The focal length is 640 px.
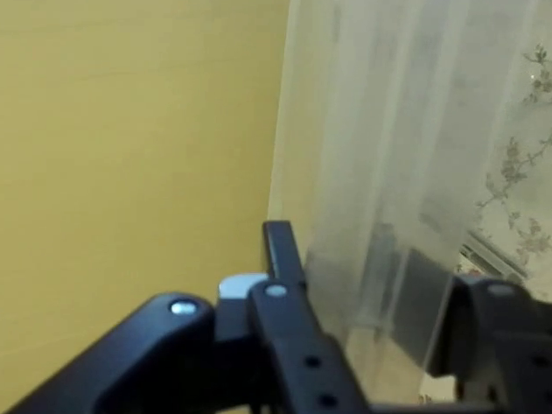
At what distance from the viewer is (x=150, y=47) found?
943 millimetres

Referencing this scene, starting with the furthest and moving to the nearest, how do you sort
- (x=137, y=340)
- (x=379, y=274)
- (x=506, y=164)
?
(x=506, y=164) → (x=379, y=274) → (x=137, y=340)

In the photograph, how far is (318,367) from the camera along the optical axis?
0.097 metres

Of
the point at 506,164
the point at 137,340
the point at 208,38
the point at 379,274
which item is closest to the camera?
the point at 137,340

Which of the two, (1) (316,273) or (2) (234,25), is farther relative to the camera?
(2) (234,25)

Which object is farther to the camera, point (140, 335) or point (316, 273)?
point (316, 273)

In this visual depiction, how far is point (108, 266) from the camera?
1097mm

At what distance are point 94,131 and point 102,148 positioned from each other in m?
0.033

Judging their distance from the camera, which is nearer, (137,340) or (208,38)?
(137,340)

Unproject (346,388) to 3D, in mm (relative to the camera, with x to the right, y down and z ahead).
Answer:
(10, 26, 94)

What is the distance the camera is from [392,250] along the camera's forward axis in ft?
0.429

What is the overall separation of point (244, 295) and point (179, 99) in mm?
912

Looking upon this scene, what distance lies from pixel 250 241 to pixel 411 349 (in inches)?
43.82

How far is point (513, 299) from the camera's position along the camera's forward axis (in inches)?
5.13

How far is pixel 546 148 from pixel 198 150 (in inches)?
21.00

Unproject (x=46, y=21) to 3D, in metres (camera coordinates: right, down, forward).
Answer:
(-0.313, -0.253, 0.844)

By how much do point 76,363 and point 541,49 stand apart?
30.94 inches

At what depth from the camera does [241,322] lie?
0.413 feet

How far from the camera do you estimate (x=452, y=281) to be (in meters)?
0.133

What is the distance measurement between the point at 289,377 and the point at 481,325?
0.040m

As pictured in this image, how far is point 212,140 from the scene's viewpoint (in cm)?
108.6

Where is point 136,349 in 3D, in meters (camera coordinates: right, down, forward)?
(-0.023, 0.024, 0.106)

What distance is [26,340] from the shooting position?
3.541 ft
